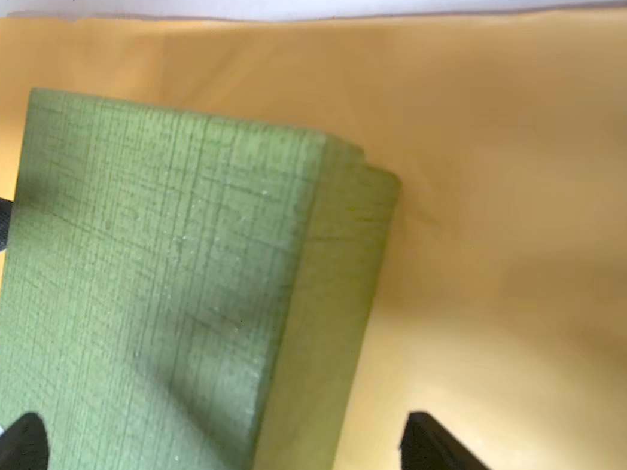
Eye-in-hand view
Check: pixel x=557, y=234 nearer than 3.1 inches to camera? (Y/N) N
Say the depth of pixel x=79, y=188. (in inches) 5.0 inches
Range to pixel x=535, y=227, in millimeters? 138 millimeters
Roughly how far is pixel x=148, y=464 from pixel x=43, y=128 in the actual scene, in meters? 0.119 meters
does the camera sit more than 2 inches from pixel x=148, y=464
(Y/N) Y
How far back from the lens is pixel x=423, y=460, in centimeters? 9.4 centimeters
